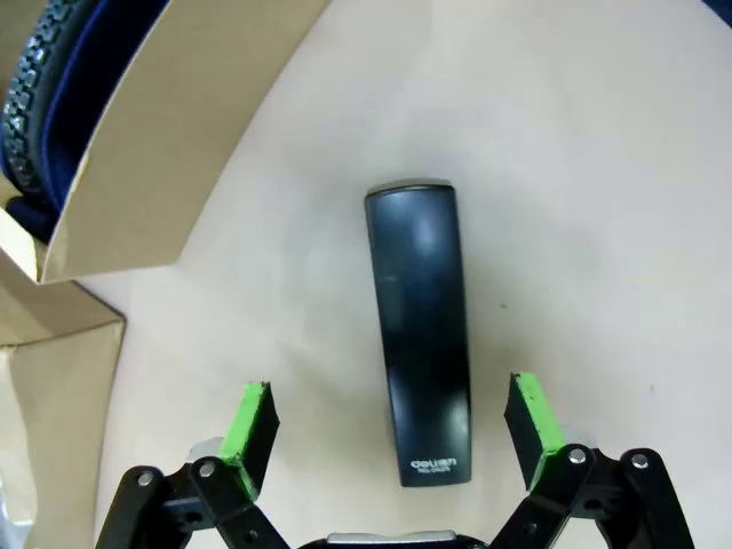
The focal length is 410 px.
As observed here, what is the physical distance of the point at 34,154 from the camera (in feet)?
0.337

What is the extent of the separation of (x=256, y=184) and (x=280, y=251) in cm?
3.2

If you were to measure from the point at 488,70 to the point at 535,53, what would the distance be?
2.5 cm

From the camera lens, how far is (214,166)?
16.9 cm

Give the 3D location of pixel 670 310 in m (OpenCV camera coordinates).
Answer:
(0.142, 0.013, 0.159)

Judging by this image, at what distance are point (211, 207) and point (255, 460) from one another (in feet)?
0.388

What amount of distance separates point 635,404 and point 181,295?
224 mm

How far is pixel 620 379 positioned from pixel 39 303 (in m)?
0.275

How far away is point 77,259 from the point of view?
11.7 cm

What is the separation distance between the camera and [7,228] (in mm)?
100

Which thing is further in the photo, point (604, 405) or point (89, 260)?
point (604, 405)

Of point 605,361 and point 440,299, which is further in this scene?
point 605,361

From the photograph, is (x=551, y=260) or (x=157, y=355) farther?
(x=157, y=355)

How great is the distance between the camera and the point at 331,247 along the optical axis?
175 mm

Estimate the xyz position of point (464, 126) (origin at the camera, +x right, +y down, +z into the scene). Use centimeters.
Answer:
(4.1, -6.6, 16.4)

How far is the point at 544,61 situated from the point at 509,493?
201mm

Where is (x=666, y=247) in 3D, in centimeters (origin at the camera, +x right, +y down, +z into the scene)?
(13.7, -1.6, 15.7)

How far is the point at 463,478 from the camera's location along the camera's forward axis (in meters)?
0.142

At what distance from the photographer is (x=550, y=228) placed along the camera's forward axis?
16.4 cm

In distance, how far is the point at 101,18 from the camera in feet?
0.307

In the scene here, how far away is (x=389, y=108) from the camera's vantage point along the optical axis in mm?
167
